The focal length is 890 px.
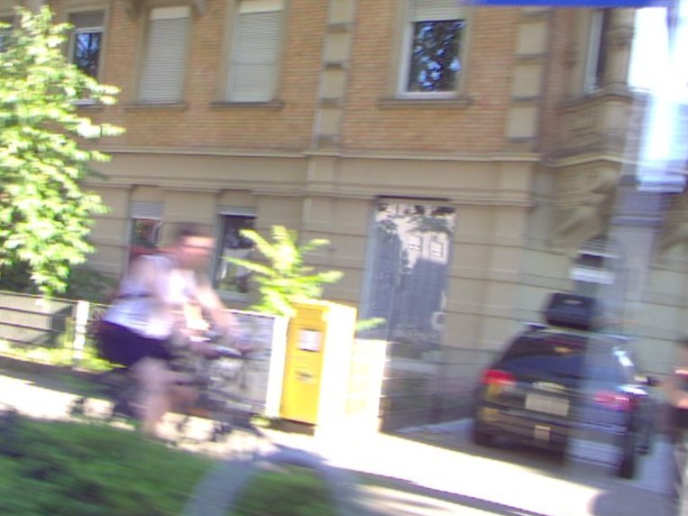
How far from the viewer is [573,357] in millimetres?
10138

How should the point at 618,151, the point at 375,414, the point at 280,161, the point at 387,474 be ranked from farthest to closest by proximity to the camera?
the point at 280,161 → the point at 618,151 → the point at 375,414 → the point at 387,474

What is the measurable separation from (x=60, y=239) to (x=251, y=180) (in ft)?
18.1

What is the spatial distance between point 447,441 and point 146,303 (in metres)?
5.42

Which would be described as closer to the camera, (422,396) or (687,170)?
(422,396)

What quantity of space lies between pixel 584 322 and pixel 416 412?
2309 millimetres

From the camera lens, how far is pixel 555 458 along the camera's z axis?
411 inches

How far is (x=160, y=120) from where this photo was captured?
1838 centimetres

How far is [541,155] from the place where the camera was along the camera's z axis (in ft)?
48.6

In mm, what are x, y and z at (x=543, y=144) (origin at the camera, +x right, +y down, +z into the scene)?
(3179, -1757, 15209)

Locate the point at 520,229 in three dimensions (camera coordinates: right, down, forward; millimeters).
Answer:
(2789, -419, 14898)

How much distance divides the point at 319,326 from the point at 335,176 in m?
7.51

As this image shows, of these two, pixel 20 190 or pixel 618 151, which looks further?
pixel 618 151

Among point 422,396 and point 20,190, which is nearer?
point 20,190

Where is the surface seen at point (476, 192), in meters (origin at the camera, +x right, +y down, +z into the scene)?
(2.15, -1.02, 15.35)

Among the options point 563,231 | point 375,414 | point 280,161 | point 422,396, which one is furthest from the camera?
point 280,161

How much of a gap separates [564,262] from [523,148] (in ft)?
6.41

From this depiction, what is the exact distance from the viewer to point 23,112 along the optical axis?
11567 millimetres

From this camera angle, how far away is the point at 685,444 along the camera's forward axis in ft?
22.5

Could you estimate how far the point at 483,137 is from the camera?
15.4 metres

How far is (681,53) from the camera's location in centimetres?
306

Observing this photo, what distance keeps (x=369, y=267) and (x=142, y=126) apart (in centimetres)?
595

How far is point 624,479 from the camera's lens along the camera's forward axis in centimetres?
969
